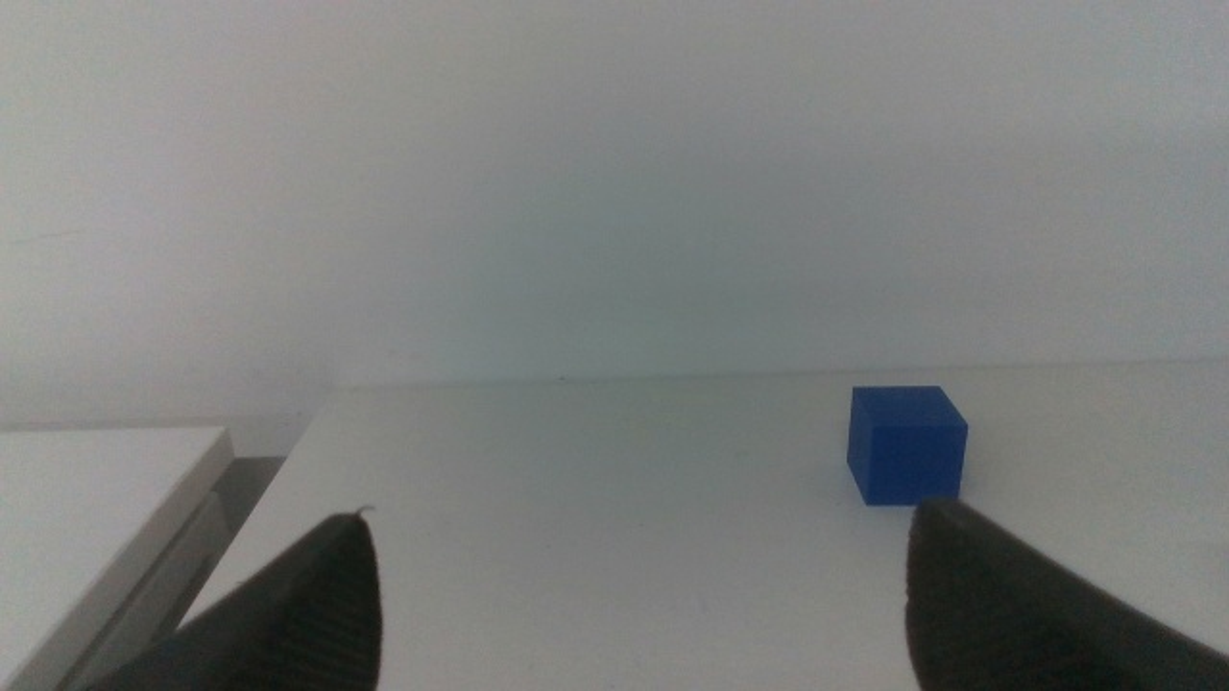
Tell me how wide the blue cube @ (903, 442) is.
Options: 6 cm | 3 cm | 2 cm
6 cm
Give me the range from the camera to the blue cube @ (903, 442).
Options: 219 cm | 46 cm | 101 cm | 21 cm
46 cm
